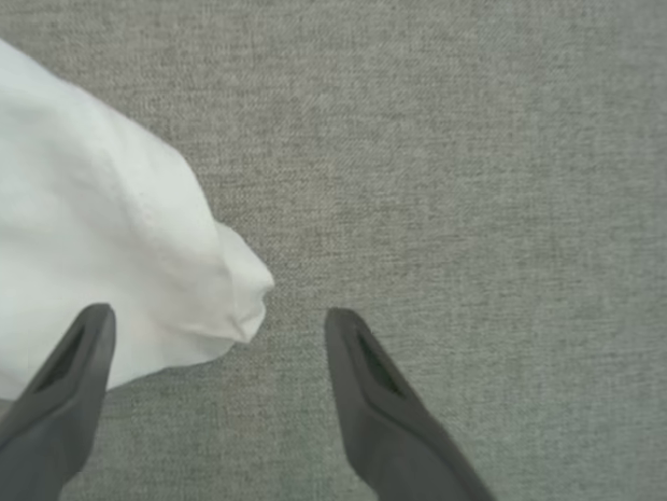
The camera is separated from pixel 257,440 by 13 cm.
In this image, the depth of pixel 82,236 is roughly 10 cm.
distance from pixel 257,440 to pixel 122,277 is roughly 6 cm
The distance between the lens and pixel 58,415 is 7 cm.
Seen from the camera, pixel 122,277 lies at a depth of 10 cm.
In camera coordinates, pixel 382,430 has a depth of 8 cm.
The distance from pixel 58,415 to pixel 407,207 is 10 cm.
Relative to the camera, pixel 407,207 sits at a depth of 15 cm.
